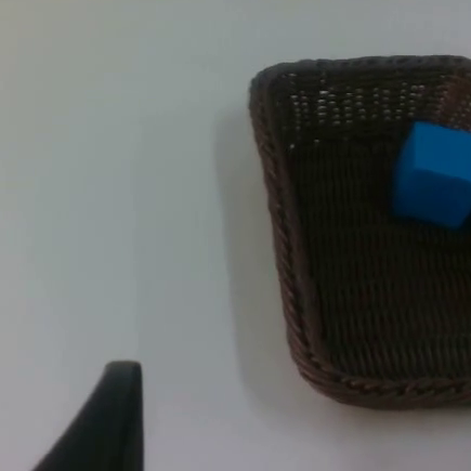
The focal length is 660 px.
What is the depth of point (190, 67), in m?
0.651
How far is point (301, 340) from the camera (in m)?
0.380
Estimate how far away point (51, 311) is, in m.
0.468
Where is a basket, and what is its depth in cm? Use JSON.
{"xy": [392, 300], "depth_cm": 45.8}
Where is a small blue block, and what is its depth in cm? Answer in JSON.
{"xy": [441, 179], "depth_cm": 46.0}
